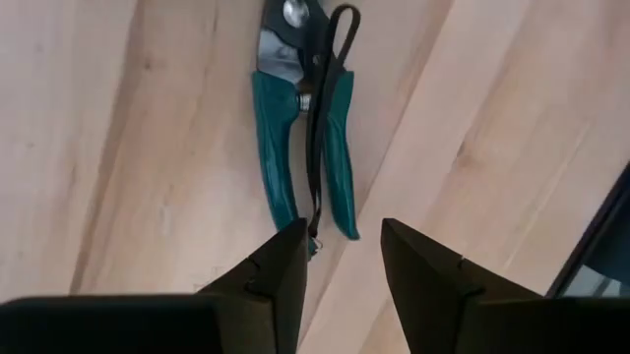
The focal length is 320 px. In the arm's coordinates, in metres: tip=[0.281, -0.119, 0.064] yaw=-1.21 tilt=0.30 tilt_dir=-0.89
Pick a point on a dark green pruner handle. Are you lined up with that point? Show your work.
Dark green pruner handle: pixel (336, 144)
Where the gripper would land: (301, 184)
Offset right in the picture ≈ 0.015 m
Offset up in the picture ≈ 0.023 m
Picture right, in the arm's axes = (cos(yaw), sin(yaw)) = (cos(-1.21), sin(-1.21)) = (0.353, -0.936)
Picture up, in the arm's axes = (-sin(yaw), cos(yaw)) = (0.936, 0.353)
Move = offset right * picture right + offset up * picture up = 0.015 * (0.353, -0.936) + 0.023 * (0.936, 0.353) = (0.027, -0.006) m
New position = tip + move = (0.281, -0.119) + (0.027, -0.006) = (0.308, -0.125) m
Length of the move = sqrt(0.027^2 + (-0.006)^2) = 0.028 m
Lined up (within 0.02 m)? 0.028 >= 0.02, so no
